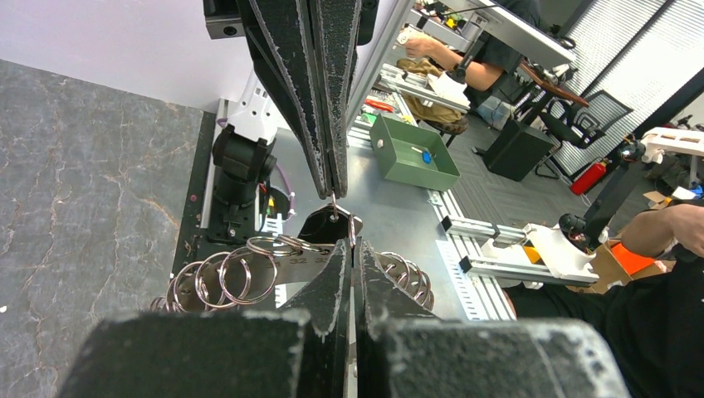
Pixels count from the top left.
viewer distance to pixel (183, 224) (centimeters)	53.8
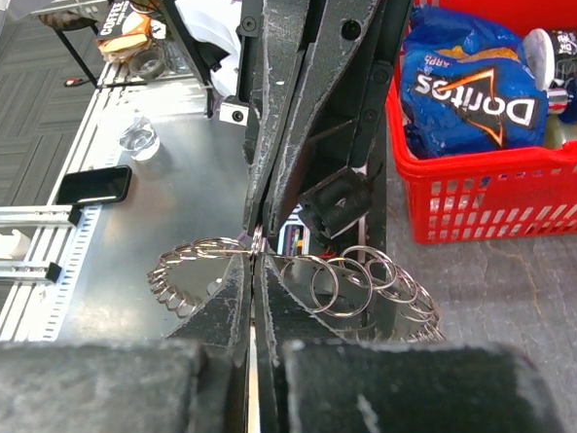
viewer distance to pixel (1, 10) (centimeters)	39.2
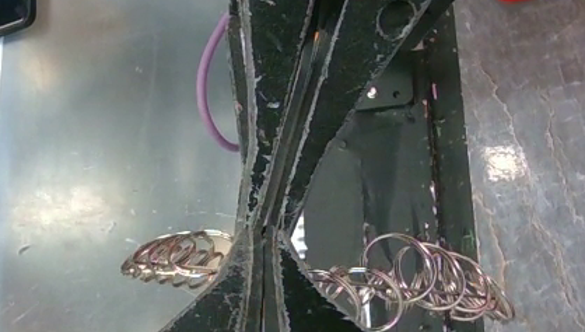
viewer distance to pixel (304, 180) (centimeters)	15.1
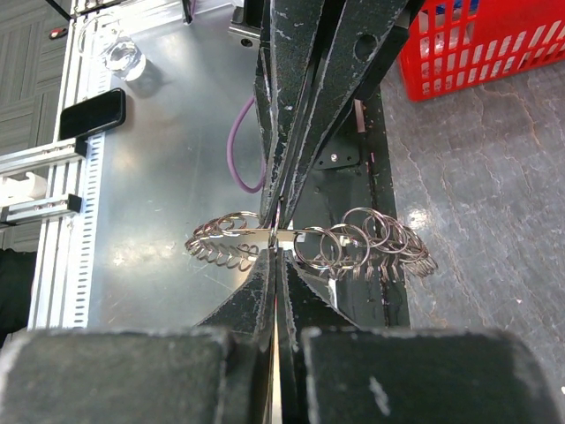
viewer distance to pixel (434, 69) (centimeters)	45.5
